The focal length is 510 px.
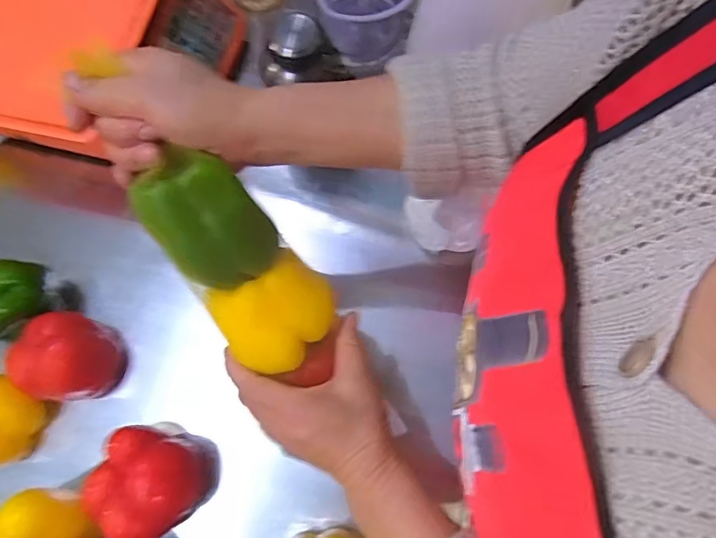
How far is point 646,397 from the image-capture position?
190mm

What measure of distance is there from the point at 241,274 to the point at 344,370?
0.114m

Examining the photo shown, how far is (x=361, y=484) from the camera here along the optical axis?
15.24 inches

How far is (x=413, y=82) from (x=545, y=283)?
0.598 feet

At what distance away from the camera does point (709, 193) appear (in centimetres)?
17.8

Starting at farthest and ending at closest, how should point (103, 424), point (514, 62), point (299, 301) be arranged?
point (103, 424)
point (299, 301)
point (514, 62)

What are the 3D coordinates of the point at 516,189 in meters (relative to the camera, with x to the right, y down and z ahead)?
(0.088, -0.045, 0.278)

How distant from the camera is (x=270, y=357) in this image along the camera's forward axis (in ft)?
1.284

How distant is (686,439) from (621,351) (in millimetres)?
38

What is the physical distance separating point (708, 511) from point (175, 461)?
401mm

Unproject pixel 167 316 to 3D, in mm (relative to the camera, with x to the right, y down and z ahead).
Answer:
(-202, 49, 548)

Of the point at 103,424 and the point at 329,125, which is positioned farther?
the point at 103,424

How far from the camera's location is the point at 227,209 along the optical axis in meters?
0.334

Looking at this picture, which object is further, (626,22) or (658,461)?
(626,22)

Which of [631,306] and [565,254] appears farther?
[565,254]

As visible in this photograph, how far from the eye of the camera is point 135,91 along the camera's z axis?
31.6 cm

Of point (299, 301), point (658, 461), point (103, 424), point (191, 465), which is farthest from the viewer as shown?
point (103, 424)

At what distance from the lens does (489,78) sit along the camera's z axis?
0.343 m

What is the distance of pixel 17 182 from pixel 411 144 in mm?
549

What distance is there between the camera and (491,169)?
374 mm

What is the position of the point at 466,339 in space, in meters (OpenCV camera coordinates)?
(0.070, 0.044, 0.328)

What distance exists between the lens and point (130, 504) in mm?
427

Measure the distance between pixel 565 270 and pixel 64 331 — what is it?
42.7 centimetres
